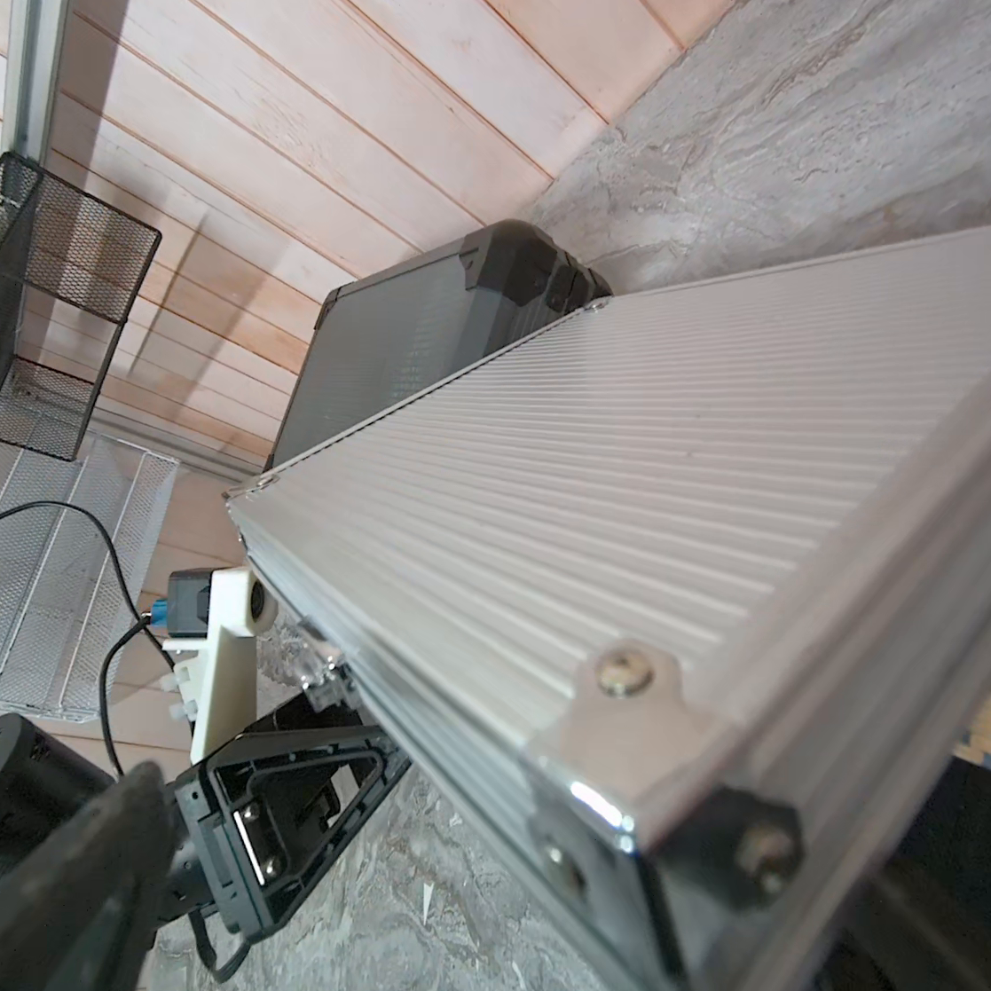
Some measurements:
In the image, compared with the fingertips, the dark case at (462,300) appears higher.
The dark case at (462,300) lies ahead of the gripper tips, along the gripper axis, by 274 mm.
